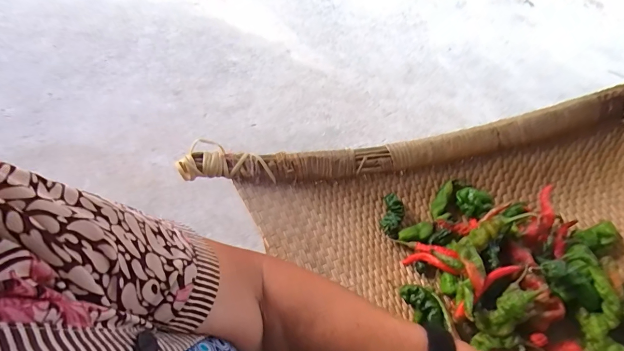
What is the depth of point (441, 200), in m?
0.502
